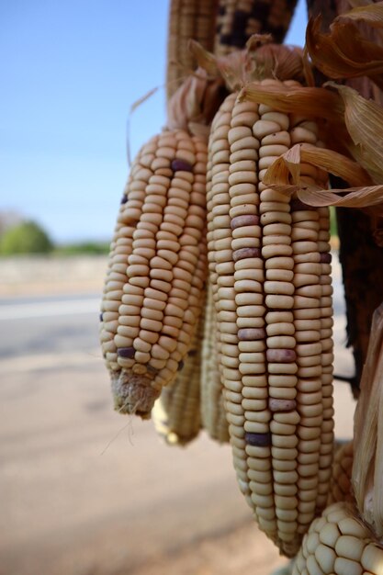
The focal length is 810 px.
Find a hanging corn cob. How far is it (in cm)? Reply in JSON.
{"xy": [270, 316], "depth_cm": 31.0}
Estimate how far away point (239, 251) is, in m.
0.315
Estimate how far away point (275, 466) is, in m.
0.314
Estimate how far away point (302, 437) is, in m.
0.314
